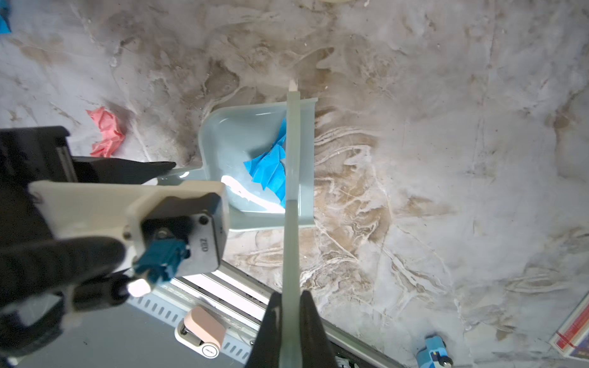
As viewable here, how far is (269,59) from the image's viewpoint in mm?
201

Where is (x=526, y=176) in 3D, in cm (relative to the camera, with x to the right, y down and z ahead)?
(24.2, -0.8, 22.7)

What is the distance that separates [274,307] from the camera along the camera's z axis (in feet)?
0.27

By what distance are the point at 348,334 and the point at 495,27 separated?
1.199ft

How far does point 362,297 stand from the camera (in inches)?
11.26

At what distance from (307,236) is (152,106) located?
0.713 ft

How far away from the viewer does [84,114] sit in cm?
22.5

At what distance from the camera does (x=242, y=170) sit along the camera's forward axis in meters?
0.24

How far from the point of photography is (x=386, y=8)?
0.608 ft

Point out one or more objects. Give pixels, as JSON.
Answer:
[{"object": "brush", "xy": [292, 151]}]

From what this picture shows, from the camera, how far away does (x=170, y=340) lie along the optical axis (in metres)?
0.33

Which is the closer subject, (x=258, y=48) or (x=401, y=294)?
(x=258, y=48)

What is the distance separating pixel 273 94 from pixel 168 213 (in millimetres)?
155

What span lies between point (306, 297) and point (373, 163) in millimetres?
174

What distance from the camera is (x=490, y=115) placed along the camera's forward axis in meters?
0.21

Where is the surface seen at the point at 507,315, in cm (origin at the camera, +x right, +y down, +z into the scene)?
(27.8, 16.1, 28.5)

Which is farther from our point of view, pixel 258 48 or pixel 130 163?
pixel 258 48

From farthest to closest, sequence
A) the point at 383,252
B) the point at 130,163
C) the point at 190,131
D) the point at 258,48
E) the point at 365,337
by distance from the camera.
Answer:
the point at 365,337 > the point at 383,252 > the point at 190,131 > the point at 258,48 > the point at 130,163
